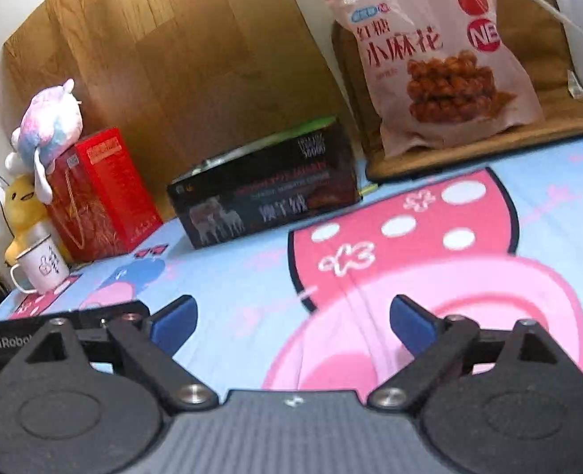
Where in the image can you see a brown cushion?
(567,111)

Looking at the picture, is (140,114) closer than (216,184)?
No

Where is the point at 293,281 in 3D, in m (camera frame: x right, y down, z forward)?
(0.001, 0.033, 0.242)

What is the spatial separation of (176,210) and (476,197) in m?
0.305

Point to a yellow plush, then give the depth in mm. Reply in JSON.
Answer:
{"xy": [24, 207], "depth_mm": 481}

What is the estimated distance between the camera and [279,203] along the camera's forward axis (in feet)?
1.080

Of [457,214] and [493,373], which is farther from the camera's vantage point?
[457,214]

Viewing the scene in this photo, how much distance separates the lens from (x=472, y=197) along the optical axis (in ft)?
0.782

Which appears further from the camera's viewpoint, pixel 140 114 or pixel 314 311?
pixel 140 114

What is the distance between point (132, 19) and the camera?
40.6 cm

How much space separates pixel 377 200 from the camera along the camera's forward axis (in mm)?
305

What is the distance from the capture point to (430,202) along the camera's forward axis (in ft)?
0.853

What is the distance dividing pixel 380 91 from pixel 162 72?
1.089 ft

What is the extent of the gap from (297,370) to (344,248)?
11.2 cm

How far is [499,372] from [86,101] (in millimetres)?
680

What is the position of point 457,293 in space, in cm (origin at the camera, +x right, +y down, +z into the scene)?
(9.1, 3.2, 16.5)

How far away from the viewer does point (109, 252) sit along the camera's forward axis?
19.55 inches

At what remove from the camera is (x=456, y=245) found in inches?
7.82

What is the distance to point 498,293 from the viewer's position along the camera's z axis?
150mm
